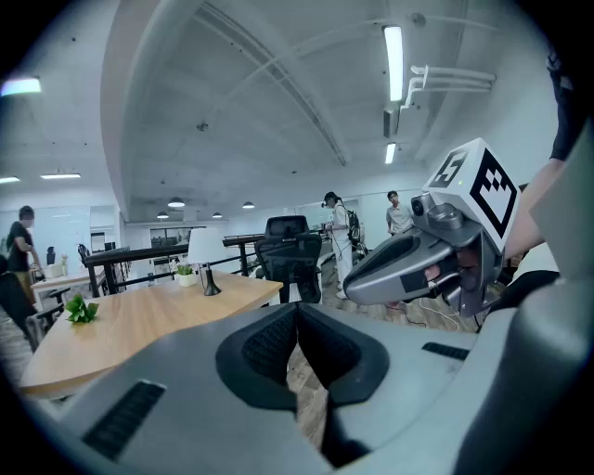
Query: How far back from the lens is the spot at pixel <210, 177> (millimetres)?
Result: Maybe 5274 millimetres.
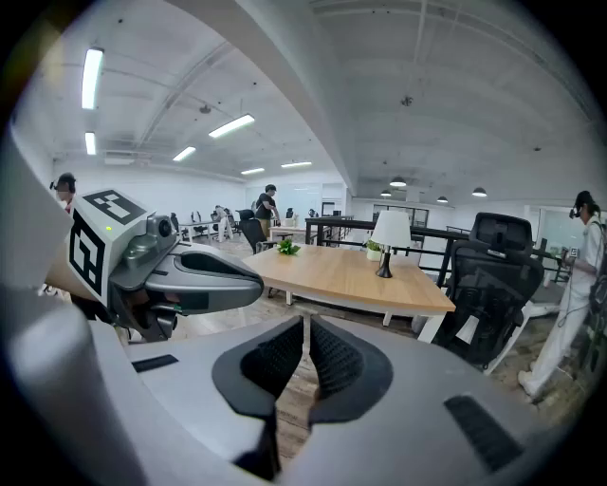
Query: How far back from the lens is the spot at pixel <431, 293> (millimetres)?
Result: Maybe 593 millimetres.
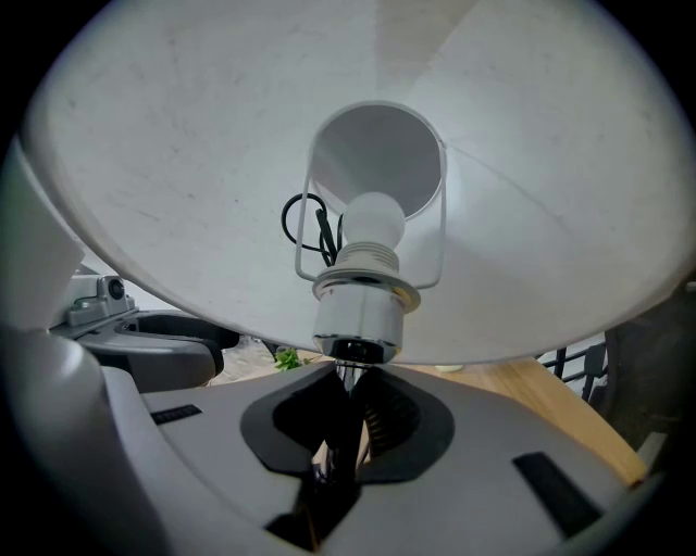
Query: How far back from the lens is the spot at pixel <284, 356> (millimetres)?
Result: Maybe 792 millimetres.
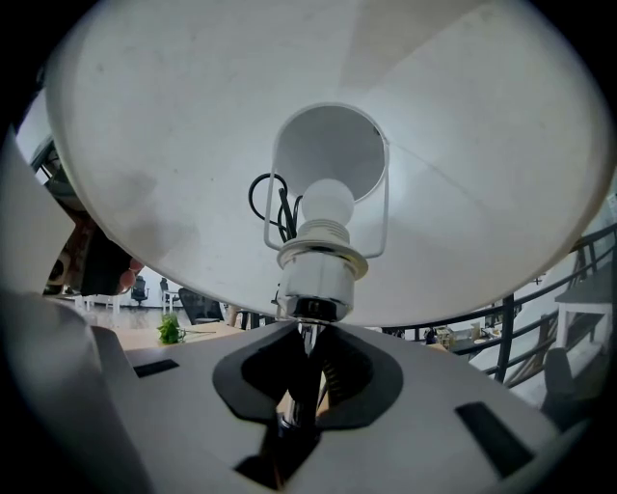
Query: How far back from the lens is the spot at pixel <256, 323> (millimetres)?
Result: Maybe 1074 millimetres.
